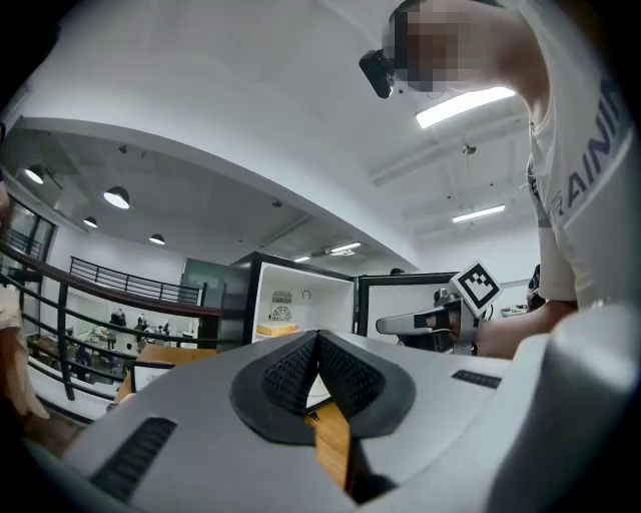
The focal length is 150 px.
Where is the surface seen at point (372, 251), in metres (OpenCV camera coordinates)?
(1.809, -0.177, 4.960)

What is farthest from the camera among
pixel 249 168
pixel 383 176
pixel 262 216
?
pixel 262 216

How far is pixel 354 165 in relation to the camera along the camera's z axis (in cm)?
249.2

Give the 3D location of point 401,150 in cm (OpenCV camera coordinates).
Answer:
(147.0, -190.4, 217.4)

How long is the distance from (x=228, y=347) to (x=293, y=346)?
0.41m

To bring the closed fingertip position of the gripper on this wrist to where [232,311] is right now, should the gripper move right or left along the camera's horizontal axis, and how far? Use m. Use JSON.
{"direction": "left", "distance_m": 0.245}

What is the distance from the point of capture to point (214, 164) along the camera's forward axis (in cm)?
107.4

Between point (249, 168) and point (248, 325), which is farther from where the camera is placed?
point (249, 168)

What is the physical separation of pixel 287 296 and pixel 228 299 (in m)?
0.24

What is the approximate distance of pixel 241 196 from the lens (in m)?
2.75

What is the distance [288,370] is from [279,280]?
0.48m

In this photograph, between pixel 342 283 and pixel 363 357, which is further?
pixel 342 283

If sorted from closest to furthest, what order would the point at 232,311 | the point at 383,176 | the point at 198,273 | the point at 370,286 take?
the point at 232,311
the point at 370,286
the point at 383,176
the point at 198,273

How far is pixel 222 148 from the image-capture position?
1.04 metres

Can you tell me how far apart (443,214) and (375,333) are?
459.1 cm

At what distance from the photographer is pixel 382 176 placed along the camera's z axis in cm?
272.2

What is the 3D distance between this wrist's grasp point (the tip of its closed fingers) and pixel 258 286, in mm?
263

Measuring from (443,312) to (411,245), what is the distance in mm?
4636

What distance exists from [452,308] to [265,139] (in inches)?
78.00

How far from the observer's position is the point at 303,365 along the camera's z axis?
86mm

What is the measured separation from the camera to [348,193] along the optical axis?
221.5 cm

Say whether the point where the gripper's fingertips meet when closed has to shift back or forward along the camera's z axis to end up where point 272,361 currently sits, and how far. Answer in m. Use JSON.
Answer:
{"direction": "back", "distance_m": 0.044}

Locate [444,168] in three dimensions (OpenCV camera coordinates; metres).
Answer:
(2.416, -1.707, 2.167)

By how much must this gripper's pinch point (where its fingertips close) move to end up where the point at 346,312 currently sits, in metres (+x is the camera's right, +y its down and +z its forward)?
(0.098, 0.161, 0.455)

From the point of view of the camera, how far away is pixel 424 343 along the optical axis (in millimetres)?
176

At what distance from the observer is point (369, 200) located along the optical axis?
2.65 meters

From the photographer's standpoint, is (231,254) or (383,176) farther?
(231,254)
